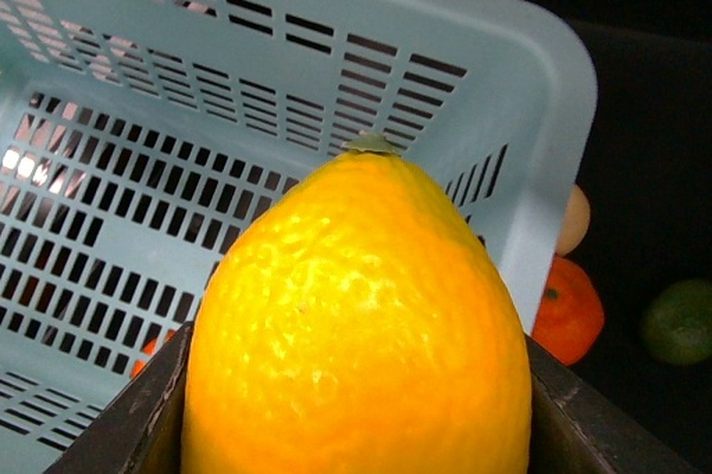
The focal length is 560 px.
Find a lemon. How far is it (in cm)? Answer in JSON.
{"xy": [359, 382], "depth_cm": 6.8}
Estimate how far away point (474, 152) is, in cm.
26.5
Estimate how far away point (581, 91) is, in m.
0.209
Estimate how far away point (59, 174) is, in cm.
41.1
